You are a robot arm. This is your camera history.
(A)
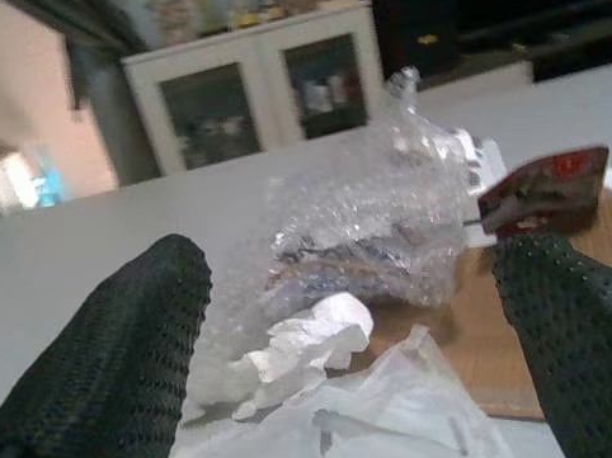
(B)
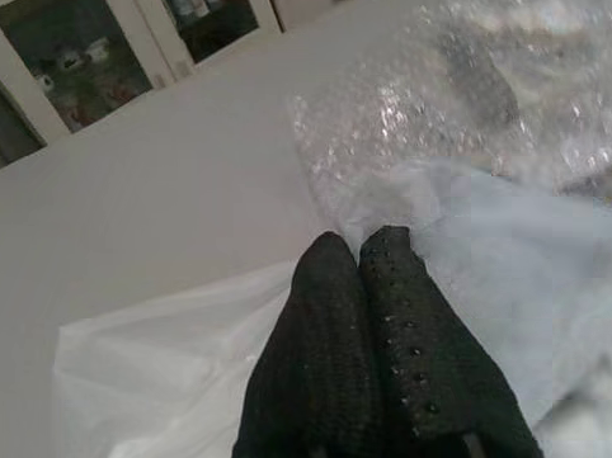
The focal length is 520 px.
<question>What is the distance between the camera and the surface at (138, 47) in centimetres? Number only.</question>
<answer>113.8</answer>
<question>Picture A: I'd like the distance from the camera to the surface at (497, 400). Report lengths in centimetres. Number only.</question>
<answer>21.4</answer>
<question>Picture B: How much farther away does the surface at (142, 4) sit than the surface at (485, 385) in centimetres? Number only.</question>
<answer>104.4</answer>
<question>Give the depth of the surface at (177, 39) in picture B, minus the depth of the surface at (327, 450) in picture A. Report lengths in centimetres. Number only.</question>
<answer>96.7</answer>
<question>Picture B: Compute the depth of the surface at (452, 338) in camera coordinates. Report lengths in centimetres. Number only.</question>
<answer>6.5</answer>
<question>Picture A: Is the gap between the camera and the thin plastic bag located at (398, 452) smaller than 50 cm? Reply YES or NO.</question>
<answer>YES</answer>
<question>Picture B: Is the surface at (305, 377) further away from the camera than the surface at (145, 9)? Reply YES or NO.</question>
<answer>NO</answer>
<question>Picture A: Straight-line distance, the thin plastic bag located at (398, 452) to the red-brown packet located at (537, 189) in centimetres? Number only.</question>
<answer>16.6</answer>
